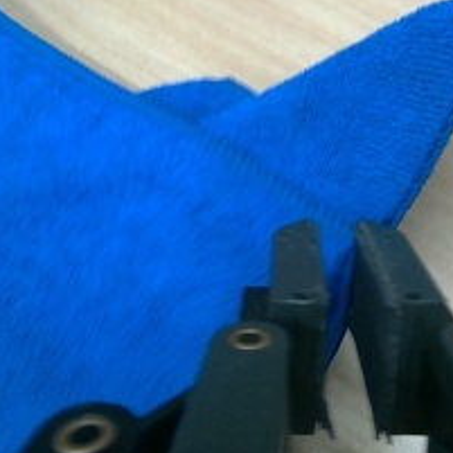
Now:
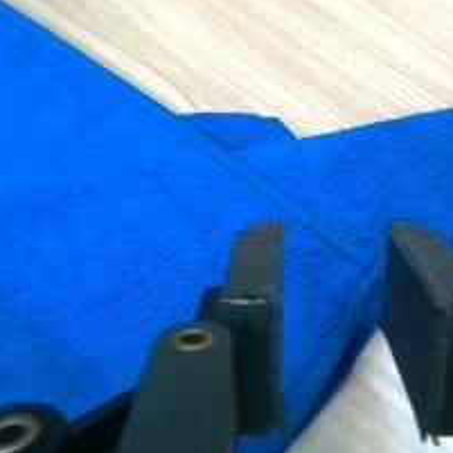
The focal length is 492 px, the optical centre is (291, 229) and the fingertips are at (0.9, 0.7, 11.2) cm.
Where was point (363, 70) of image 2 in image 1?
[294, 49]
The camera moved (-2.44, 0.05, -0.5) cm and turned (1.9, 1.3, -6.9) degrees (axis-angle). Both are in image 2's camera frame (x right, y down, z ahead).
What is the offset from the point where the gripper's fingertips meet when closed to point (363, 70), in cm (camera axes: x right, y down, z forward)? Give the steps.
Match in image 1: (294, 49)
Lens distortion: small
Without the rotation = (294, 49) rotated by (-1.9, -1.3, 6.9) degrees = (303, 68)
Parallax in x = 303 - 363 = -60 px
Pixels from centre = 303 - 291 = 12 px
Depth = (focal length · move right - pixels from centre · move ahead) / parallax = (492 · (-2.44) - 12 · (-0.5)) / (-60) = (-1200.48 - (-6)) / (-60) = -1194.48 / (-60) = 19.9 cm
Right of the camera = (x - centre x) · depth / focal length = (363 - 291) · 19.9 / 492 = 2.9 cm
Down from the camera = (y - centre y) · depth / focal length = (70 - 229) · 19.9 / 492 = -6.4 cm
From the fingertips = (right, down, depth) - fingertips = (2.9, -6.4, 19.9) - (0.9, 0.7, 11.2) = (2.0, -7.1, 8.7) cm
Would the fingertips close on that exact spot? no
